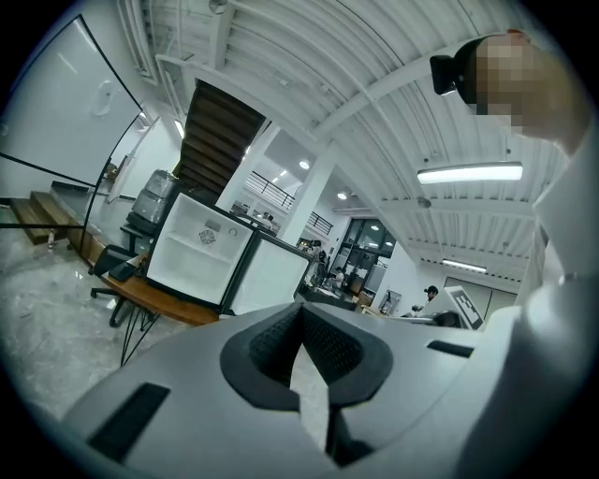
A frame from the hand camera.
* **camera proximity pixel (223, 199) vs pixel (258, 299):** pixel (258, 299)
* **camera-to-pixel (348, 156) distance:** 2.1 m
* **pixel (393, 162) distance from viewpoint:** 1.7 m
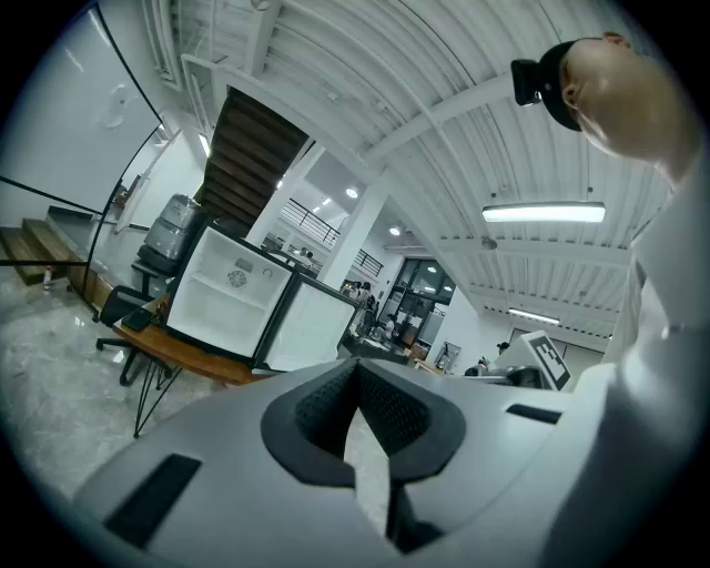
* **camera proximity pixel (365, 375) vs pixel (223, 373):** pixel (365, 375)
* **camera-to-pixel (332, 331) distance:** 0.8 m
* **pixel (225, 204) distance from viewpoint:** 2.5 m
